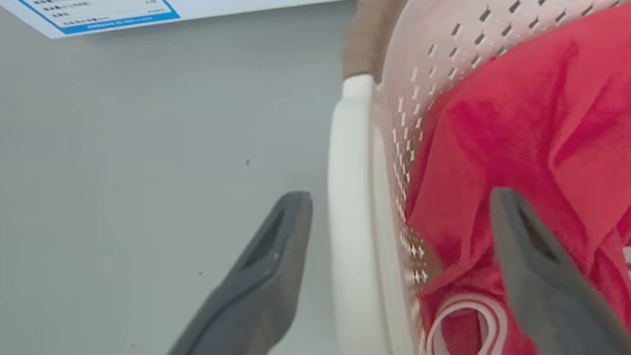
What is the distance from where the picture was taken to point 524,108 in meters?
0.160

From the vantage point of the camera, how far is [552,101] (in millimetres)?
158

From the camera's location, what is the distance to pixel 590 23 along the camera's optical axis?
16.0 cm

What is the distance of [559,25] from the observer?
0.170 m

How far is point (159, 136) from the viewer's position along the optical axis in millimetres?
290

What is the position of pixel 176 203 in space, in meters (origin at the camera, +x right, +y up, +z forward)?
(-0.078, -0.015, 0.282)

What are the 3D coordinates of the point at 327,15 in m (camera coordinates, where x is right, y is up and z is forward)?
(0.008, 0.103, 0.290)

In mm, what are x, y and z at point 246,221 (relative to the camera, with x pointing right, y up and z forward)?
(-37, -24, 270)

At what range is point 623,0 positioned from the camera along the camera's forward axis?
163 millimetres

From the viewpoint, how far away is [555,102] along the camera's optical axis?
15.8 centimetres

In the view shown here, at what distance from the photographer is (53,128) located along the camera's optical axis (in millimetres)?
297

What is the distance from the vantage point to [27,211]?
0.294m
